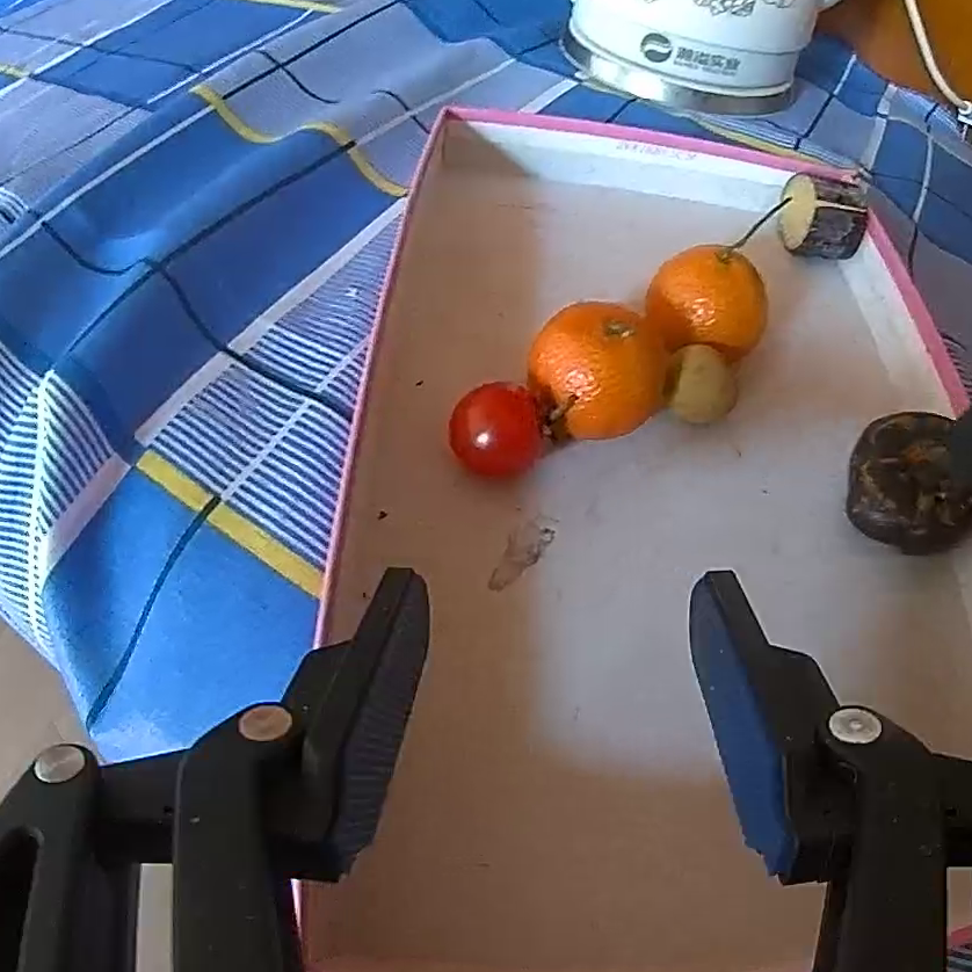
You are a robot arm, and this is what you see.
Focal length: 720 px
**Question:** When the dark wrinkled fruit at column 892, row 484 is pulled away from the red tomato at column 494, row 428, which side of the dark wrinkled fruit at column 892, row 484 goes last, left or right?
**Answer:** left

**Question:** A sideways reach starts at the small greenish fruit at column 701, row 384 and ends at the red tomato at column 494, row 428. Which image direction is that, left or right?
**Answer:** left

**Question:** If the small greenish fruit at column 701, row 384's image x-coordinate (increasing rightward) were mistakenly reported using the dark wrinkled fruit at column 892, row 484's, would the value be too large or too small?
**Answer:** too large

